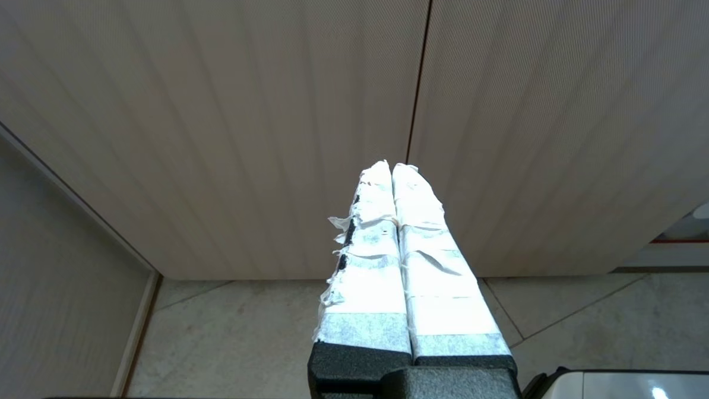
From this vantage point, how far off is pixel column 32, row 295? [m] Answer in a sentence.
In this image, the depth of pixel column 32, row 295 is roughly 0.48 m.
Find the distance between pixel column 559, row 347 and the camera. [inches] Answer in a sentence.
The distance between the lens and pixel column 559, row 347 is 27 in.
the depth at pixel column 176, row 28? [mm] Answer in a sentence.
From the viewpoint of this photo, pixel column 176, row 28 is 302 mm away.
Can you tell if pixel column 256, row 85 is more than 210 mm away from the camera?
yes
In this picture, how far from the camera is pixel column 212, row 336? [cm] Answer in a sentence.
Pixel column 212, row 336 sits 71 cm from the camera.
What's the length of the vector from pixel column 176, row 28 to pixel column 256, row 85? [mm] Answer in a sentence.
The 3D distance between pixel column 176, row 28 and pixel column 256, row 85 comes to 76 mm.
